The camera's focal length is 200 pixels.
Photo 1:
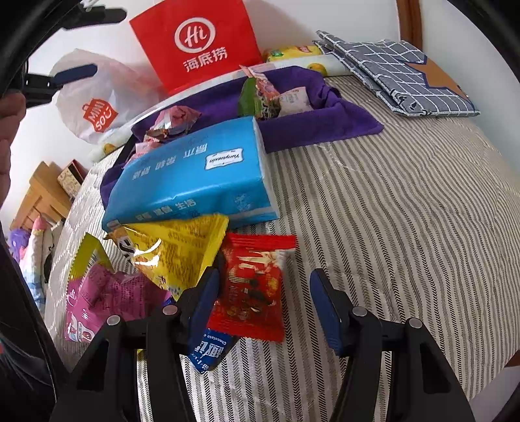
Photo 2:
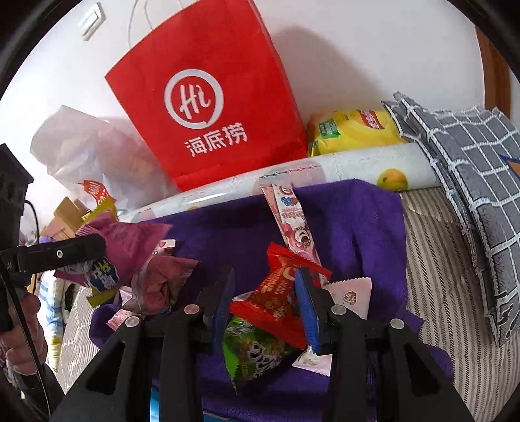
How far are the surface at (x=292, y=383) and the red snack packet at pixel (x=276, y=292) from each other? About 7.7 cm
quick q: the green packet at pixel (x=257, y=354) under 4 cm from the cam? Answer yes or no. No
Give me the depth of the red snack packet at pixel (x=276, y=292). About 11.9 cm
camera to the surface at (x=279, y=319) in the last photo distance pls About 10.7 cm
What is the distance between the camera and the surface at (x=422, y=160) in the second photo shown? About 16.9 cm
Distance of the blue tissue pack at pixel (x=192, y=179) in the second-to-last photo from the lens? About 12.8 cm
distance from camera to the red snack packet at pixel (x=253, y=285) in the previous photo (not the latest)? About 11.2 cm
